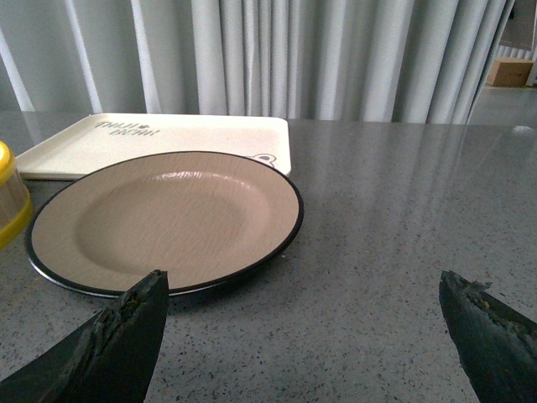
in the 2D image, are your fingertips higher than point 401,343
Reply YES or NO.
YES.
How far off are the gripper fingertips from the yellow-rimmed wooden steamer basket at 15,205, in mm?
Estimated at 342 millimeters.
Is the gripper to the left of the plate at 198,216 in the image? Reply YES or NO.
NO
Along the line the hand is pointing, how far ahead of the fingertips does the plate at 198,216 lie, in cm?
19.5 centimeters ahead.
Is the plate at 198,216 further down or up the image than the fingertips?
The plate at 198,216 is further up in the image.
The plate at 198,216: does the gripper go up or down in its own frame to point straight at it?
The gripper should go down.
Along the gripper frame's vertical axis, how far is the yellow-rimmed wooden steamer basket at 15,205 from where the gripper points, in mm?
It's 93 millimeters down in the gripper's frame.
